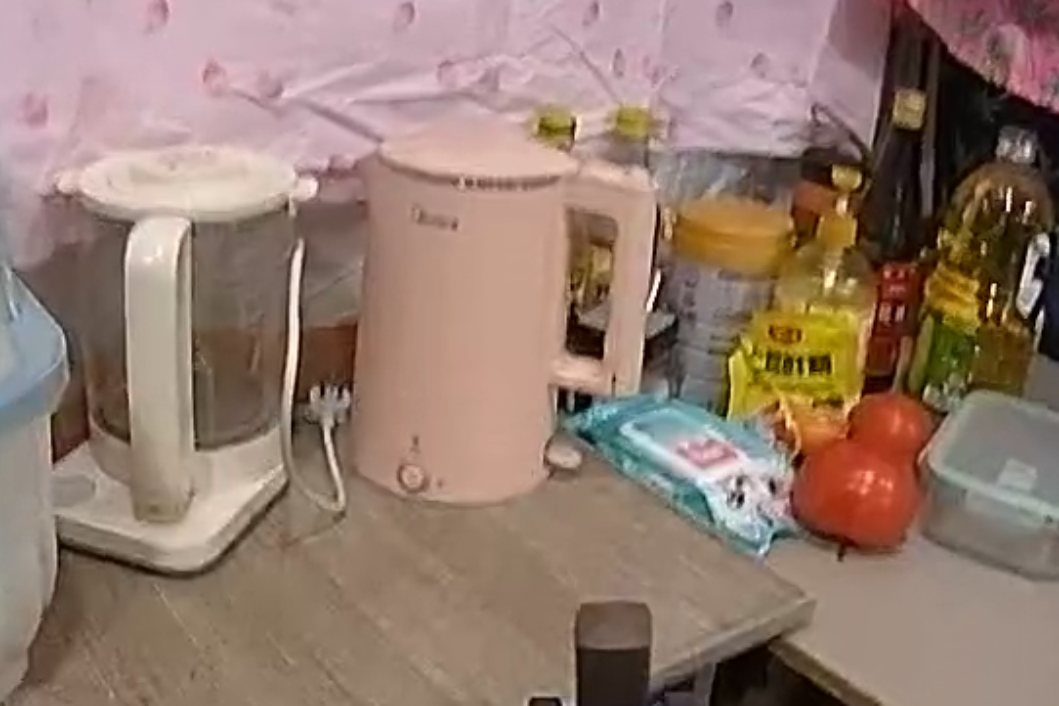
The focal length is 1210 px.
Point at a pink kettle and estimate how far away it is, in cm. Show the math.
Position in the image: (464, 290)
Edges: (363, 304), (643, 323)
Apparent span = √((643 − 363)² + (323 − 304)²) = 281 px
Real span ≈ 18.7 cm
Depth = focal length × real span / apparent span = 1210 × 18.7 / 281 = 80.5 cm
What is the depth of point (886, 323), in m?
1.071
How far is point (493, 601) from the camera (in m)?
0.713
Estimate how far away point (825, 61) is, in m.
1.134
